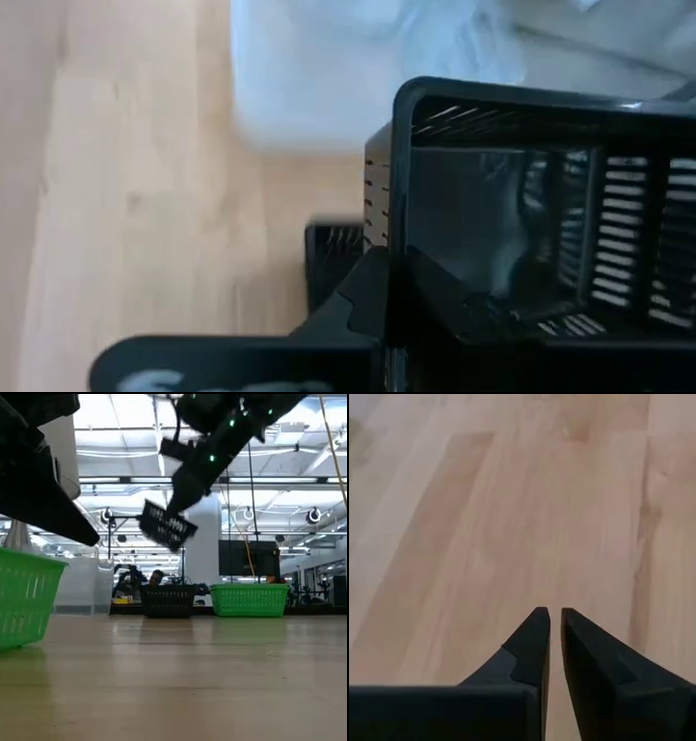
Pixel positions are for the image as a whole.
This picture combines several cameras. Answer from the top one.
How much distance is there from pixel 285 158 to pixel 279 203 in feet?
0.132

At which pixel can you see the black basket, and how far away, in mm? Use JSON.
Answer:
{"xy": [534, 217], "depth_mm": 199}

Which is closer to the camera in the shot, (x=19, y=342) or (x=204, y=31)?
(x=19, y=342)

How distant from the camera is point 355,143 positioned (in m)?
0.340

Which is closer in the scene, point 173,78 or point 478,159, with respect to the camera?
point 478,159

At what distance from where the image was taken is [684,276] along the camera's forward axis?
6.91 inches

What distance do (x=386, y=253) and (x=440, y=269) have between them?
16mm

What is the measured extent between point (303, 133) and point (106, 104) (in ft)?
0.488

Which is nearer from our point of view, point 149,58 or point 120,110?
point 120,110

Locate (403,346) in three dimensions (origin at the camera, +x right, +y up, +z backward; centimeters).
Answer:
(1.4, -3.8, -9.3)

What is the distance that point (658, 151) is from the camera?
18.4 centimetres

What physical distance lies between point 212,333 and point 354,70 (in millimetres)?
274

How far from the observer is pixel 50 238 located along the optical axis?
0.746 ft

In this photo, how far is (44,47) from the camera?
0.271 meters

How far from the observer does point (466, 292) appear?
0.243 feet

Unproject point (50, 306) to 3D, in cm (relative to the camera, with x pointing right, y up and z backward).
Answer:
(-17.3, -6.5, -21.5)

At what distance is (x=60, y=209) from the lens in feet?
0.772

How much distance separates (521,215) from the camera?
197mm
